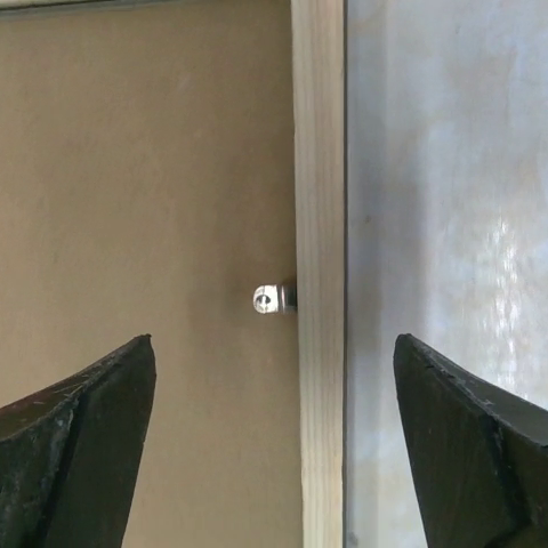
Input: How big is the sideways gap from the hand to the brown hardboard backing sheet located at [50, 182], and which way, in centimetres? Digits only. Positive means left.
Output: +8.6
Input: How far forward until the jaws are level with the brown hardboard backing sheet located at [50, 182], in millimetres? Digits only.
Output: 68
